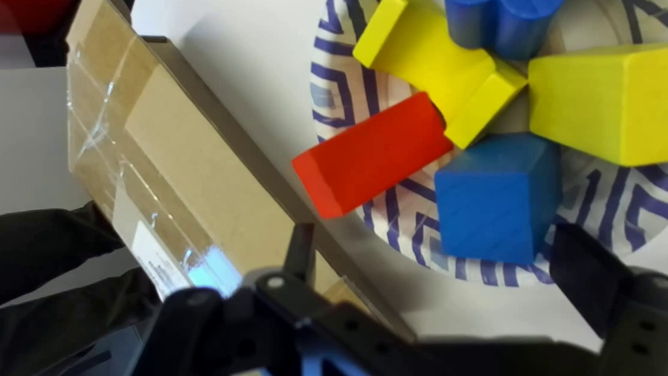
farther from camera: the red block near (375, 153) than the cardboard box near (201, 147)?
no
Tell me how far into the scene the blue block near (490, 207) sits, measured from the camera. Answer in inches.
around 5.2 inches
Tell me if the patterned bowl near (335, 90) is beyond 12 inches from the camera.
no
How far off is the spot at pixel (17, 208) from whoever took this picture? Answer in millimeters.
around 1327 millimeters
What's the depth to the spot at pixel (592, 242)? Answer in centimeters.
around 13.8 centimeters
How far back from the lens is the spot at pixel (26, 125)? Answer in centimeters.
around 140.4 centimeters
